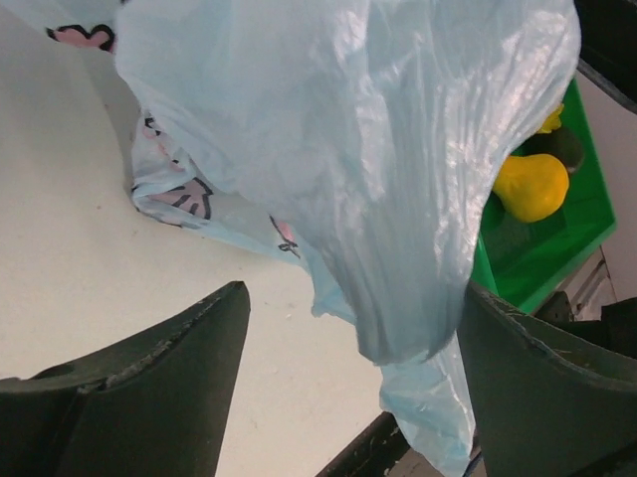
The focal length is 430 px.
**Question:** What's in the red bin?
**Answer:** The bin is green, not red, and it holds yellow fruit-like items and a dark rounded one.

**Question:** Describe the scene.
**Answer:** A pale blue, crinkled plastic bag with pink and black printing hangs between two dark gripper fingers over a whitish surface. To the right, a green bin holds yellow fruit-like items and a dark rounded object.

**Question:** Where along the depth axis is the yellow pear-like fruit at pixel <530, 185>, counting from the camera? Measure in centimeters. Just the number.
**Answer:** 41.7

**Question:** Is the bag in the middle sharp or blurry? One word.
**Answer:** Blurry

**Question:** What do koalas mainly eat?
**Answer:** Koalas mainly eat eucalyptus leaves.

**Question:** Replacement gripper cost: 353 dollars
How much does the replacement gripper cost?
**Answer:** The replacement gripper costs 353 dollars.

